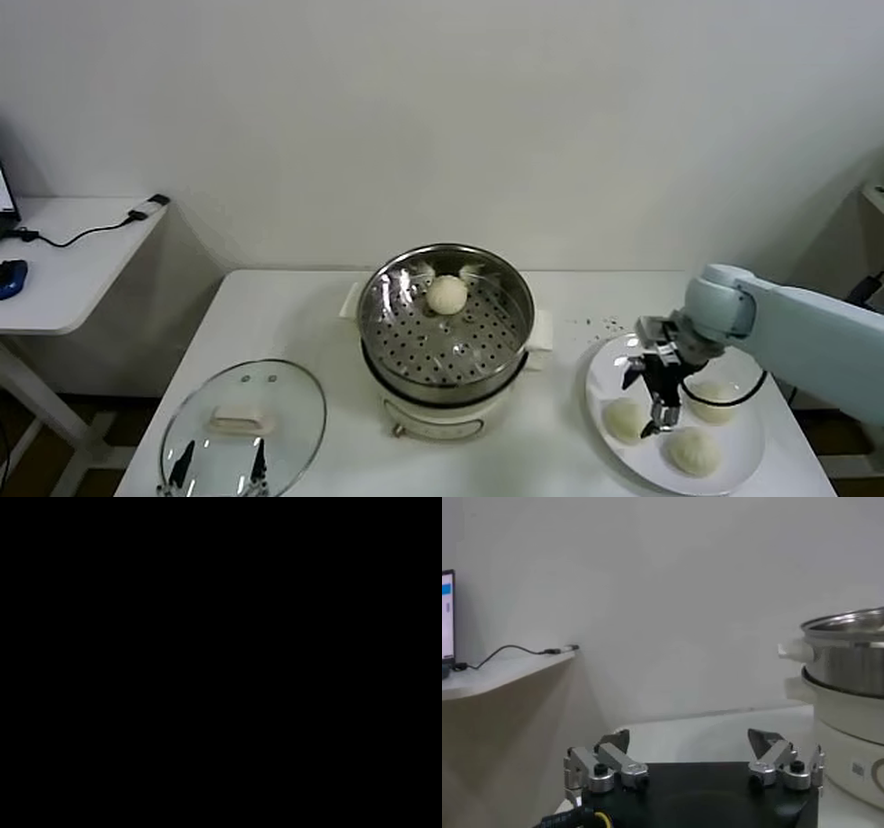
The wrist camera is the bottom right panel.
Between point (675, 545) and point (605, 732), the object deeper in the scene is point (605, 732).
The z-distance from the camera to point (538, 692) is 82 cm.
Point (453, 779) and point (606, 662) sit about 64 cm from each other.
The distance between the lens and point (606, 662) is 76 cm.
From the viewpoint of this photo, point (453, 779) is 92 cm away.
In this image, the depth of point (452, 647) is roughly 75 cm.
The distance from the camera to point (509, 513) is 74 cm.
